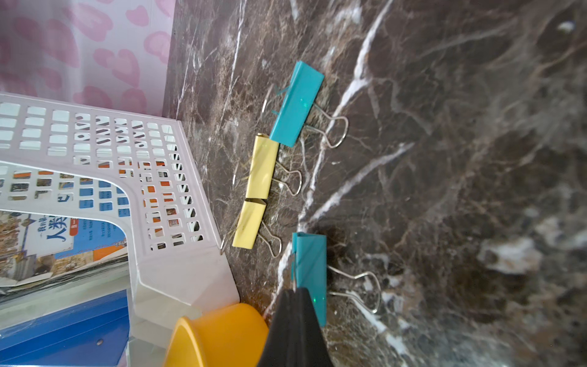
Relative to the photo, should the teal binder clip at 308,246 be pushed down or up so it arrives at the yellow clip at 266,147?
Up.
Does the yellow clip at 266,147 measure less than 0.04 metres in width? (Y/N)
Y.
